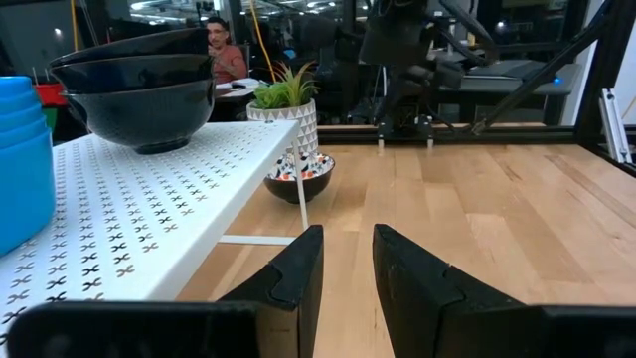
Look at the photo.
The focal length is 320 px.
Operator: Lining up with the blue bowl at <27, 187> — what's the left/right and up/down move for the gripper?
Robot: I'd say 151 mm to the left and 1 mm up.
Operator: How far ahead, along the approach direction, is the blue bowl at <27, 187> from the gripper fingers?
Robot: About 46 mm, forward only.
